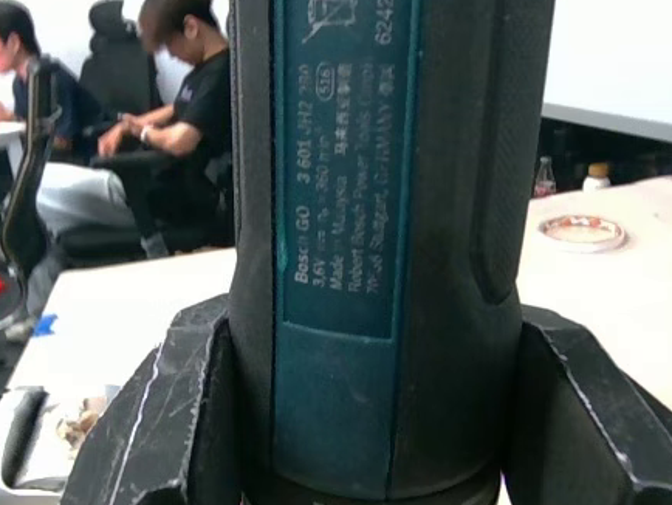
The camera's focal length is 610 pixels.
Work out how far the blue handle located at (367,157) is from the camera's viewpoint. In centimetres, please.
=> about 6.1 centimetres
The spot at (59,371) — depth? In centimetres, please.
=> about 48.9 centimetres
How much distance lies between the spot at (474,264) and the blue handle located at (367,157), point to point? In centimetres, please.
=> about 1.7 centimetres
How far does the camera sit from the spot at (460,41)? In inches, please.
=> about 2.3 inches
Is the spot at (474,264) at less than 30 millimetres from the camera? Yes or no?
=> no
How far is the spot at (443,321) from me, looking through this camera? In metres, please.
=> about 0.067 metres
